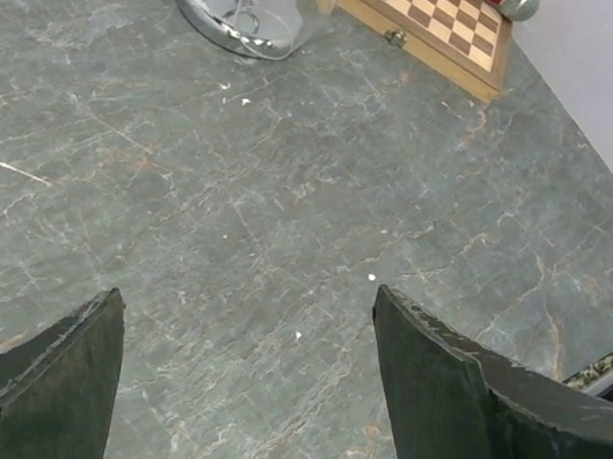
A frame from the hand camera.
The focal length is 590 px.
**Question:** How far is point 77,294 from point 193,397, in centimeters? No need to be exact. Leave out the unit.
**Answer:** 11

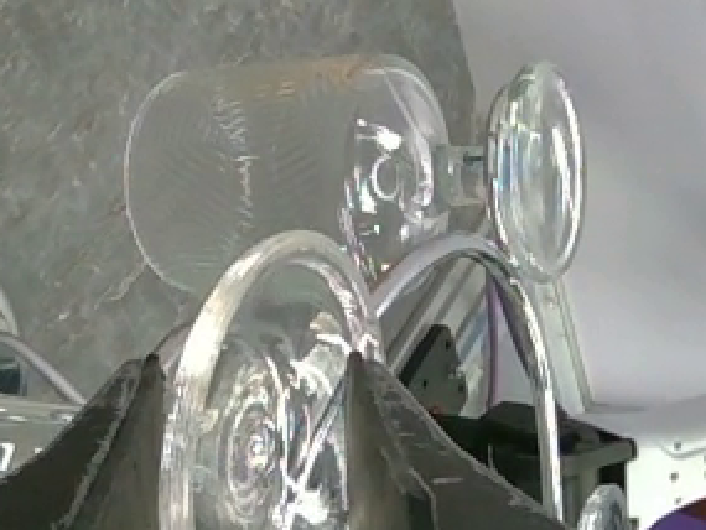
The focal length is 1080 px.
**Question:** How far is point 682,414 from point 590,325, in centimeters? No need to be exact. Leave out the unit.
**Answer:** 29

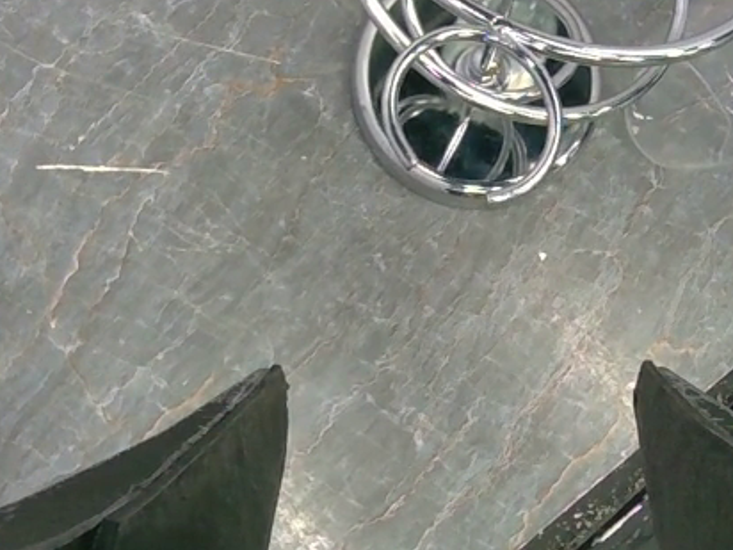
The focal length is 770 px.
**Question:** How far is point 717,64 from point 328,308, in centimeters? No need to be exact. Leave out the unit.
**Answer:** 28

